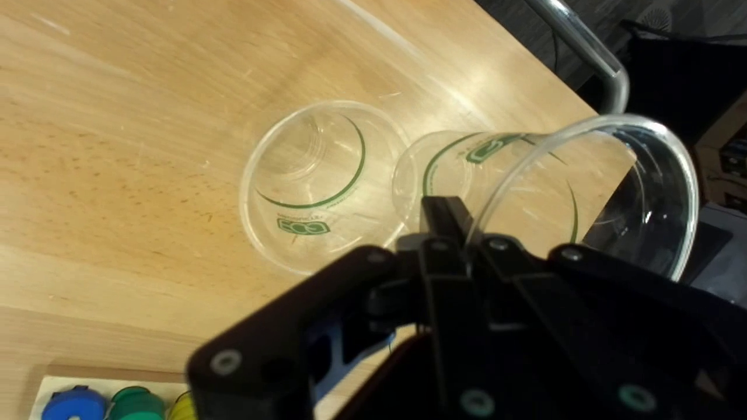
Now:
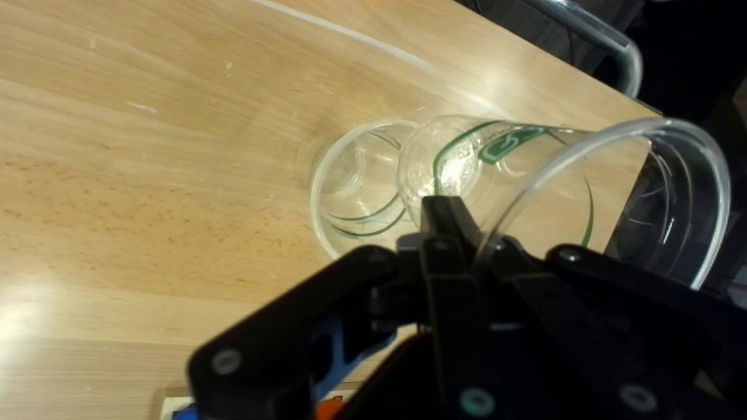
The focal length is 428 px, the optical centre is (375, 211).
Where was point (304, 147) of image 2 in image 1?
[253, 112]
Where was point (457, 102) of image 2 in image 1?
[436, 96]
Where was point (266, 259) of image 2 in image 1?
[190, 233]
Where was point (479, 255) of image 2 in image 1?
on the gripper
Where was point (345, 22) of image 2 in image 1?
out of view
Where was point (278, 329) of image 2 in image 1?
on the gripper
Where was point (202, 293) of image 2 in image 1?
[105, 261]
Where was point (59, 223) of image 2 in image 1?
out of view
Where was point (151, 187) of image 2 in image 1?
[54, 126]
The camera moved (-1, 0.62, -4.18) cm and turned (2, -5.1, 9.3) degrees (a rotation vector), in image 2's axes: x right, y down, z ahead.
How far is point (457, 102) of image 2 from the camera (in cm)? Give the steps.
Match in image 1: (436, 96)
Lens distortion: small
Corrected for the turn = (436, 96) rotated by (-2, 5.1, -9.3) degrees = (456, 99)
Disparity in y = 99 - 102 = -3 px, too small to triangulate
Depth by eye: about 41.8 cm
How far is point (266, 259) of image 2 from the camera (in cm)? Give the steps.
Match in image 1: (190, 233)
Lens distortion: small
Corrected for the turn = (190, 233) rotated by (-2, 5.1, -9.3) degrees = (240, 273)
Disparity in x = 240 - 266 = -26 px
Pixels from centre = 240 - 375 = -135 px
Depth = (focal length * move right - pixels from centre * move ahead) / disparity = (428 * (-1) - (-135) * (-4.18)) / (-26) = (-428 - 564.3) / (-26) = -992.3 / (-26) = 38.2 cm
